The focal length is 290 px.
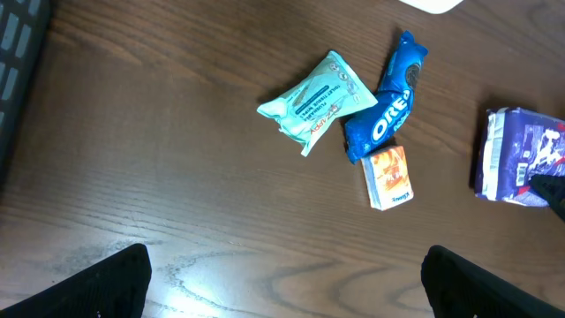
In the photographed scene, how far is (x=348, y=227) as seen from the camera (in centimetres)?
38.2

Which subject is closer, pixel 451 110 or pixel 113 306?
pixel 113 306

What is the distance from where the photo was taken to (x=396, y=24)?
0.393 m

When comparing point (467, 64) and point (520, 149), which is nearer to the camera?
point (520, 149)

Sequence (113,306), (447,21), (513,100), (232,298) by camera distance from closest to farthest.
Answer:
1. (113,306)
2. (232,298)
3. (447,21)
4. (513,100)

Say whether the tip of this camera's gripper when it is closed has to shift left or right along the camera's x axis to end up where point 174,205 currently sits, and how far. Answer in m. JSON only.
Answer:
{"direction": "left", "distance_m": 0.121}

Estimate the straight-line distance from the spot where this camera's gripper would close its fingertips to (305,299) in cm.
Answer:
31.2

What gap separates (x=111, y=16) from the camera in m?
0.290

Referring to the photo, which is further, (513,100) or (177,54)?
(513,100)

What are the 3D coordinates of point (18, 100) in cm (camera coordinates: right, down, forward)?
(-24.8, -5.5, 26.4)

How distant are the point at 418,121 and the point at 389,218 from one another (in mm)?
145

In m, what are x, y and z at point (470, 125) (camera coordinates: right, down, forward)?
(0.287, -0.052, 0.440)

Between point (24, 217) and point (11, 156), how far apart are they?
6.0 centimetres

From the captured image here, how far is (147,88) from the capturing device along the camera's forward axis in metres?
0.303

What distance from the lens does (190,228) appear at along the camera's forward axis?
0.322 metres

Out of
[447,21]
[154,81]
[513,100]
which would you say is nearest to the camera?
[154,81]

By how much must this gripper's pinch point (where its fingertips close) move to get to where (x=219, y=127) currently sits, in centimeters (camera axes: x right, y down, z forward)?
(-7.4, -7.0, 23.2)

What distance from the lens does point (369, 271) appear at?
0.395m

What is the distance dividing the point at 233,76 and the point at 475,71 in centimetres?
37.2

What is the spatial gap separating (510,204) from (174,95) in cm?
54.3

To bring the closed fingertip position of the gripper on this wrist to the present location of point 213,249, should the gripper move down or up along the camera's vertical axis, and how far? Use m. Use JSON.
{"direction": "down", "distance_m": 0.070}

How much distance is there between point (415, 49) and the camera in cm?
36.3

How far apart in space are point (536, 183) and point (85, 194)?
57.7 centimetres

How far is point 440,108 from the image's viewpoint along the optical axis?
422mm

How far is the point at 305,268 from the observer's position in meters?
0.367

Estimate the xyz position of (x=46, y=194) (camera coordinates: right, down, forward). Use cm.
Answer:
(-23.5, 3.4, 27.9)

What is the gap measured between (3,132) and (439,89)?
51.2 centimetres
